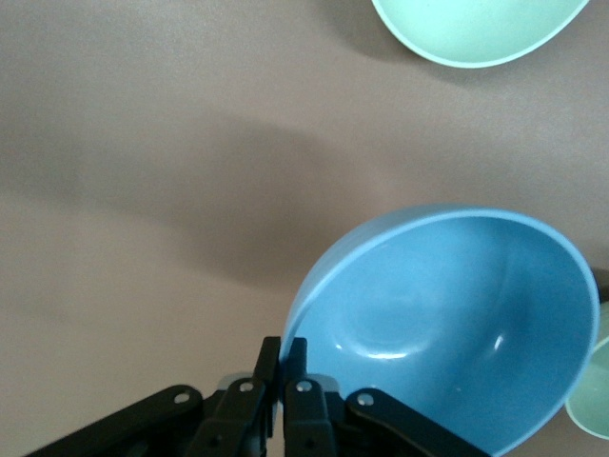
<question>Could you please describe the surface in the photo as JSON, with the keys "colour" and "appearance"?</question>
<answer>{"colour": "beige-grey", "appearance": "plain and smooth, with soft shadows"}</answer>
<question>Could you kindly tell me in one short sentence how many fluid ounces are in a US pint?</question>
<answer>There are 16 US fluid ounces in a US pint.</answer>
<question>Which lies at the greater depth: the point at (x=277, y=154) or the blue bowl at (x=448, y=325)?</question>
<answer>The point at (x=277, y=154)</answer>
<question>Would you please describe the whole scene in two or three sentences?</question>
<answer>A black gripper reaches in from the bottom of the view and is at the rim of a tilted blue bowl. Two pale green bowls are partly visible, one at the top and one at the right edge. Soft shadows fall across the plain surface behind them.</answer>
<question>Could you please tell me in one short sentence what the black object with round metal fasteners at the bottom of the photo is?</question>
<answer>It is a mechanical gripper.</answer>
